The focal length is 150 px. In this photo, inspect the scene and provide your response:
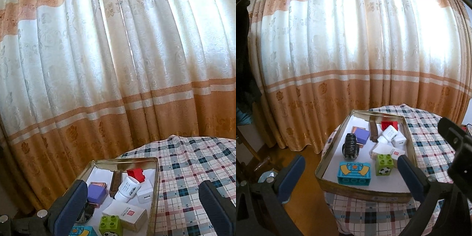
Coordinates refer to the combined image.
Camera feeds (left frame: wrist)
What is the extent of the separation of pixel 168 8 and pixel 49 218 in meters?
0.76

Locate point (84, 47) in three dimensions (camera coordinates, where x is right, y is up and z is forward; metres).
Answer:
(-0.168, 0.334, 0.668)

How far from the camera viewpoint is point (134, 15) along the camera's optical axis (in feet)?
1.91

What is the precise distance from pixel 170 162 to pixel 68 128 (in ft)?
1.86

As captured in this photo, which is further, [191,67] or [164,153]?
[191,67]

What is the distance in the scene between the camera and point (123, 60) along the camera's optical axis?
26.09 inches

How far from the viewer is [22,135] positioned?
0.87 metres

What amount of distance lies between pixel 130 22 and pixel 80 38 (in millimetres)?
236

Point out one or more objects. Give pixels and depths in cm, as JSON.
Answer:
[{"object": "plaid cloth", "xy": [229, 182], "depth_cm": 25.3}]

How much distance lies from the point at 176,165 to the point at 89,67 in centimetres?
57.0

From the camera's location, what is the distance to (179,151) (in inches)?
17.38

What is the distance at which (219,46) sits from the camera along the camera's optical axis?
581 millimetres

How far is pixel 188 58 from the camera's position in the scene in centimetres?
62.7

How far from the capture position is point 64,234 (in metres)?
0.06

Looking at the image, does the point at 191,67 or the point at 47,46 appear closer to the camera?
the point at 191,67

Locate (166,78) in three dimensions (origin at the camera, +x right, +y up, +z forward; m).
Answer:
(0.207, 0.175, 0.635)

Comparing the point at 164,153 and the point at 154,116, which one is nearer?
the point at 164,153

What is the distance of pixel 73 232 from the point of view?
200 millimetres
